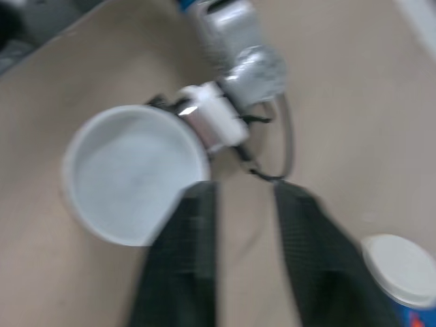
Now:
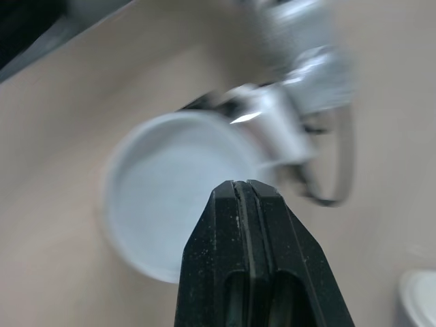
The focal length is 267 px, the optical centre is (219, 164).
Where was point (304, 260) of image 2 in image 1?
on the gripper
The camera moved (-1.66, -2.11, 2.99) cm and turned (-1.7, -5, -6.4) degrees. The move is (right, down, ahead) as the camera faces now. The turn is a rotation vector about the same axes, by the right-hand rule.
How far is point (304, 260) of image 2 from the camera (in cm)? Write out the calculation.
Match in image 1: it moves with the camera, so can't triangulate
Depth by eye ≈ 6.0 cm
